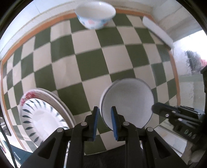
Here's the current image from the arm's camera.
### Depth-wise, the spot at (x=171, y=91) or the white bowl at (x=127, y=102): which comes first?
the white bowl at (x=127, y=102)

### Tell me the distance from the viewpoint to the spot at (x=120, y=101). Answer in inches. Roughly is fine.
6in

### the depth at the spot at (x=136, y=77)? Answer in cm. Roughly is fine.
21cm

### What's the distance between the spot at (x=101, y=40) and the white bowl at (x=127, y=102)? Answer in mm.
182mm

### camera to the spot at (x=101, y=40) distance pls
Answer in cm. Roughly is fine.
20cm

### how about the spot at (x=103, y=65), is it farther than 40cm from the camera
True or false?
false

